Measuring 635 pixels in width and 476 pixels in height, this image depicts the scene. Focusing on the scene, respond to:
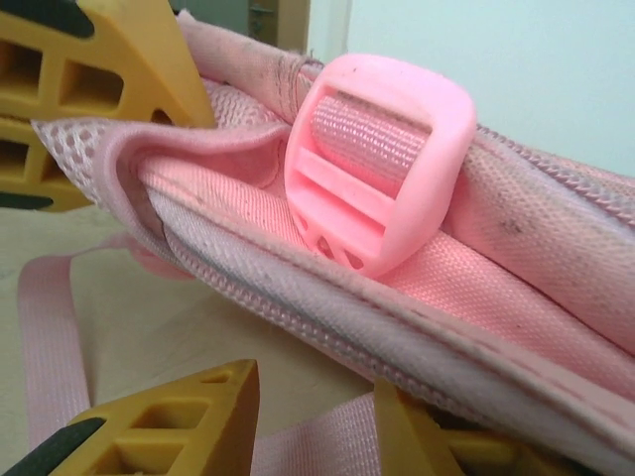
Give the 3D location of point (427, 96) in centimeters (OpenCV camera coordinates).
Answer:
(1.9, -2.3, 6.4)

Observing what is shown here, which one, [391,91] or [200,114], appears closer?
[391,91]

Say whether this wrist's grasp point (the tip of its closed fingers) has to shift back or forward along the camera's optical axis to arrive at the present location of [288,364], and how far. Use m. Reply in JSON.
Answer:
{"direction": "forward", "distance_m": 0.130}

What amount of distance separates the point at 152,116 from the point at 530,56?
476 millimetres

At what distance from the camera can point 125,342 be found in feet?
0.751

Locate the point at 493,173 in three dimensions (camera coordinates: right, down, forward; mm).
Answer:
(30, -10, 65)

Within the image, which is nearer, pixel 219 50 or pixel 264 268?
pixel 264 268

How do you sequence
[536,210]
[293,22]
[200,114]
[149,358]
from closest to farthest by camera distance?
[536,210], [200,114], [149,358], [293,22]

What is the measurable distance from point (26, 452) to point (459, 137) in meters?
0.213

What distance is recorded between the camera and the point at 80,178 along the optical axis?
0.238 ft

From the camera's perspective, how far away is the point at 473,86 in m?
0.470

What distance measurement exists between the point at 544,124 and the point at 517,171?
0.462 metres

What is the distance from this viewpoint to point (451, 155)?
0.204ft

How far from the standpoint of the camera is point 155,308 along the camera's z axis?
0.846ft

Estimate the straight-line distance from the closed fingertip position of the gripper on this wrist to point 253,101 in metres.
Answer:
0.069

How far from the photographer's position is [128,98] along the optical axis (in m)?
0.075

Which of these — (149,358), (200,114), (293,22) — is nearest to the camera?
(200,114)

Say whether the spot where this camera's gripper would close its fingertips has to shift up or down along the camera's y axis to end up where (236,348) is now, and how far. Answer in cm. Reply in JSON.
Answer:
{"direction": "down", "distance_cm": 3.4}

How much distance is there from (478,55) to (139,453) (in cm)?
51.3

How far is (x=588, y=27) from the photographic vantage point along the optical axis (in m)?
0.395

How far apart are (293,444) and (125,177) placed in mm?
156

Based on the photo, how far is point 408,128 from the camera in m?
0.065

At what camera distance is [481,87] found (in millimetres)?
466

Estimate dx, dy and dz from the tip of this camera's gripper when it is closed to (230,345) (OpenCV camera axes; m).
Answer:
(-0.052, 0.032, 0.141)

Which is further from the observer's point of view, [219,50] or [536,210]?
[219,50]

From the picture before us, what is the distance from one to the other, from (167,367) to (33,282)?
124 mm

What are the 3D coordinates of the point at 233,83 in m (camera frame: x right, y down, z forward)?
(-0.021, -0.039, 0.101)
